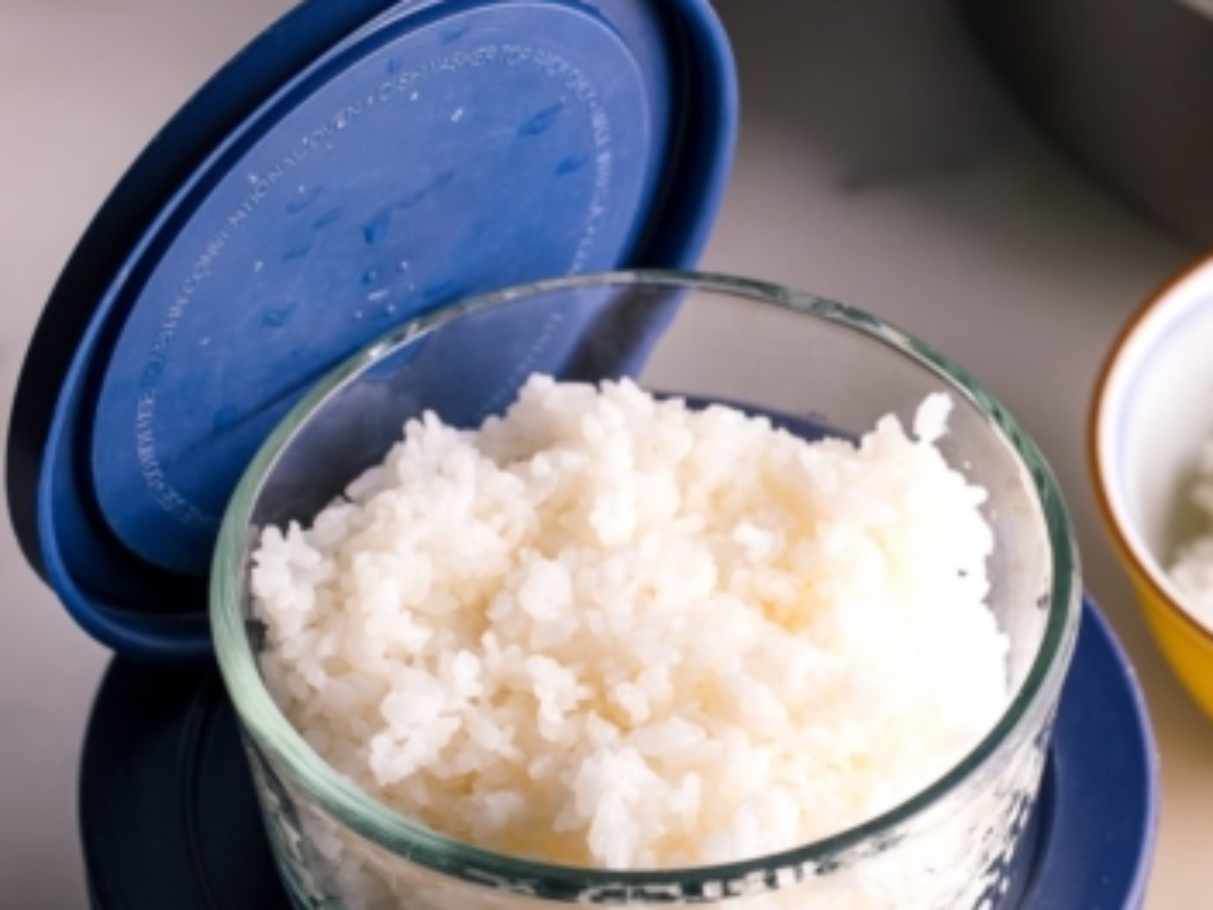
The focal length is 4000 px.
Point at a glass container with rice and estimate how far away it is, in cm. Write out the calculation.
Position in the image: (649, 673)
Edge pixels: (222, 666), (1063, 673)
Span in the image = sqrt((1063 - 222)^2 + (673 - 666)^2) = 841 px
Real span: about 12.6 cm
Depth = focal length * real span / span in the image = 4000 * 12.6 / 841 = 59.9 cm
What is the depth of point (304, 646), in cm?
60.3
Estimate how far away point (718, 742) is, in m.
0.580
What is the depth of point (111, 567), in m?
0.643
